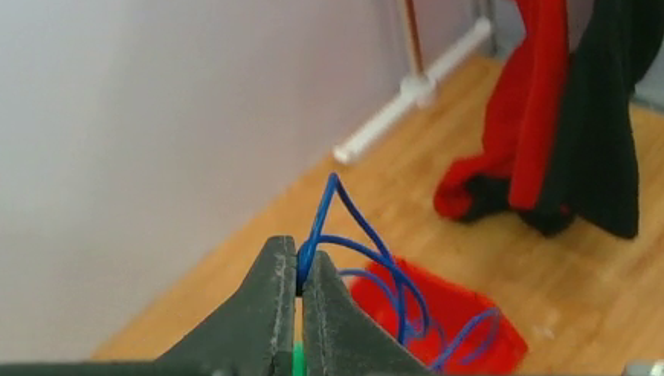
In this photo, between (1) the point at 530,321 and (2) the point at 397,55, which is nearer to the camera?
(1) the point at 530,321

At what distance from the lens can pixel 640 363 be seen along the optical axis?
669 millimetres

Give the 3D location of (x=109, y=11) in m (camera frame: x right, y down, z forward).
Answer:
(-0.231, -0.182, 0.668)

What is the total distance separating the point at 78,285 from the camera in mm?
772

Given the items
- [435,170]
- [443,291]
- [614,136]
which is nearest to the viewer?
[614,136]

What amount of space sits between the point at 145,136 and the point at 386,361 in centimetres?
71.5

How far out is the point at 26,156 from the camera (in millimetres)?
667

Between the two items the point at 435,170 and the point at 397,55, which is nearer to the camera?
the point at 435,170

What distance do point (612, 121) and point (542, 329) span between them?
261mm

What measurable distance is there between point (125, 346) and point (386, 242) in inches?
13.93

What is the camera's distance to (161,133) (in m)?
0.773

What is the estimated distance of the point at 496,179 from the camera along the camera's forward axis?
0.795m

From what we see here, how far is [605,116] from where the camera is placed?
21.98 inches

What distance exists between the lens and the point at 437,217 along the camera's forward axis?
0.859 metres

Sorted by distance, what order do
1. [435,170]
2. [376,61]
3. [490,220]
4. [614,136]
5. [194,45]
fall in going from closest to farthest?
[614,136]
[194,45]
[490,220]
[435,170]
[376,61]

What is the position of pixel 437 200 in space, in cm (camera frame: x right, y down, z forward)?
(12.9, 1.6, 82.0)

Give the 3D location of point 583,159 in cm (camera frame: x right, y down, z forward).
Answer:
(22.1, -2.5, 58.9)

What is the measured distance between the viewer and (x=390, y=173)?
0.934 meters

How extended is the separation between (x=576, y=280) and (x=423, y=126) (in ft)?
1.104

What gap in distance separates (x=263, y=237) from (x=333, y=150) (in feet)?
0.600

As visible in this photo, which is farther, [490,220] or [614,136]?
[490,220]

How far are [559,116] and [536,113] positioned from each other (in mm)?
32

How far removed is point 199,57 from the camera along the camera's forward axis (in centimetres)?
76.8
